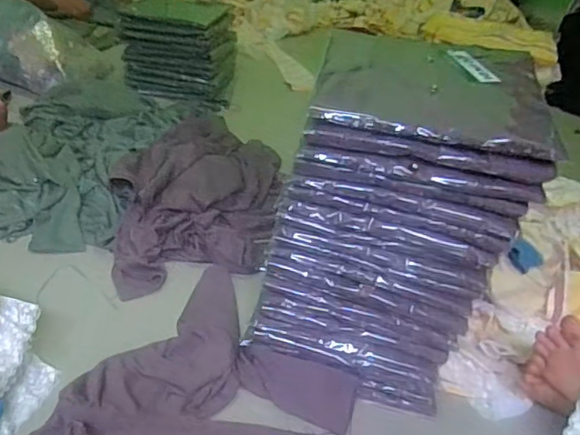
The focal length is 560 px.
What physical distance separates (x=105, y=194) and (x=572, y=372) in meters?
0.832

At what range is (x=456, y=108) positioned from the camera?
0.624 metres

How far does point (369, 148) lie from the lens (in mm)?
630

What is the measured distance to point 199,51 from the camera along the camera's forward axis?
1.544 metres

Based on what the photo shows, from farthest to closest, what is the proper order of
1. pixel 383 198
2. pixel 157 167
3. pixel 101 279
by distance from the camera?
1. pixel 157 167
2. pixel 101 279
3. pixel 383 198

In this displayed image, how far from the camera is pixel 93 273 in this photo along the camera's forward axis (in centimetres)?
94.5

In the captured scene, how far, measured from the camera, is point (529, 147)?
60.2 centimetres

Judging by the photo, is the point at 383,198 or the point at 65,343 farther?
the point at 65,343

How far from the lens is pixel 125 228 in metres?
1.018

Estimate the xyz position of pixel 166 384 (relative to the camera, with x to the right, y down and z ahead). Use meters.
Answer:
(-0.173, 0.234, 0.756)

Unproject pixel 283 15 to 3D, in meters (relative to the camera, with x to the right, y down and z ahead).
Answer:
(-0.033, -0.827, 2.324)

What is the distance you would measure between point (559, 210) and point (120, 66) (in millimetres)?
1261

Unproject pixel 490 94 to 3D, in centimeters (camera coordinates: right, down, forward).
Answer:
(21.7, -13.4, 65.2)

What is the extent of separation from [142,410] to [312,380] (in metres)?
0.246

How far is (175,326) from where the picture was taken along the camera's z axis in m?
0.862

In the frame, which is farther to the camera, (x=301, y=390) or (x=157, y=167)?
(x=157, y=167)

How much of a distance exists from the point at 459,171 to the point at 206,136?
777 millimetres

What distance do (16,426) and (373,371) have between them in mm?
487

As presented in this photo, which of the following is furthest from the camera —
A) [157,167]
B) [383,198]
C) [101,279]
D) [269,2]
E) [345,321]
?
[269,2]

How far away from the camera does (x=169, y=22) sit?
152.9 cm

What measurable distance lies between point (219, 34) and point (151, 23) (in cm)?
19.5

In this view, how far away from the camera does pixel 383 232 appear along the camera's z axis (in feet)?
2.296
